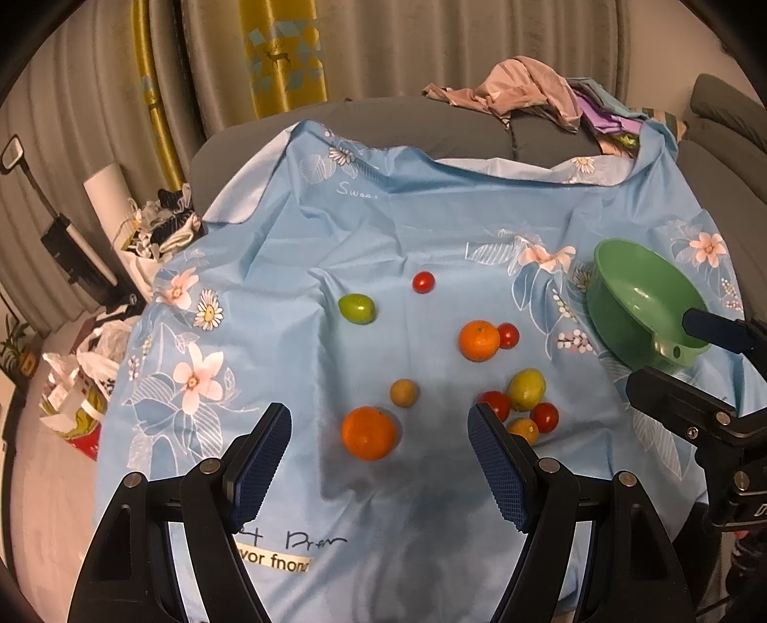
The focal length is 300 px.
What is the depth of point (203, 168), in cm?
51.8
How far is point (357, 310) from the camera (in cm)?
32.3
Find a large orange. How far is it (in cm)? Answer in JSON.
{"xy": [368, 431], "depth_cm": 21.5}
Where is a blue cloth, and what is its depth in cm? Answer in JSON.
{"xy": [406, 535], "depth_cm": 18.5}
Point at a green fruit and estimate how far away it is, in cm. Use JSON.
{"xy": [358, 308], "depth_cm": 32.2}
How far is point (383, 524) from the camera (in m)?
0.180
